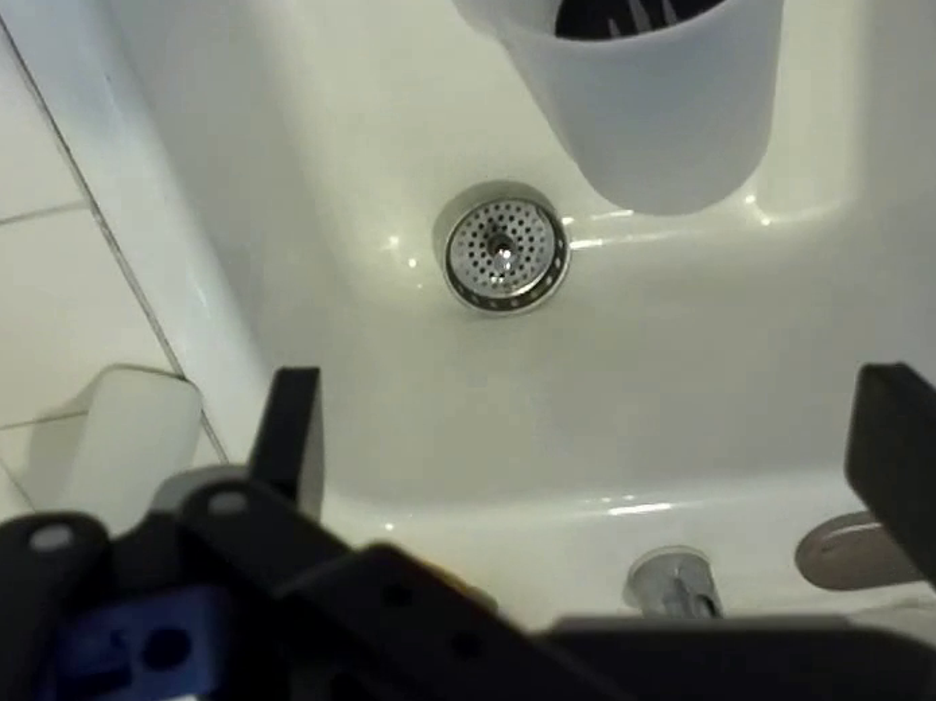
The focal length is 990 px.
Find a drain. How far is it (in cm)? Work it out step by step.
Location: (505, 242)
Edges: (499, 183), (511, 312)
Size in pixels = √((511 - 499)² + (312 - 183)²) = 130 px
True size ≈ 8.4 cm
Distance = focal length · true size / size in pixels = 990 · 8.4 / 130 = 64.0 cm
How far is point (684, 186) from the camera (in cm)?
62.6
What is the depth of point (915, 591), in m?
0.557
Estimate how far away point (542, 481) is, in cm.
52.8
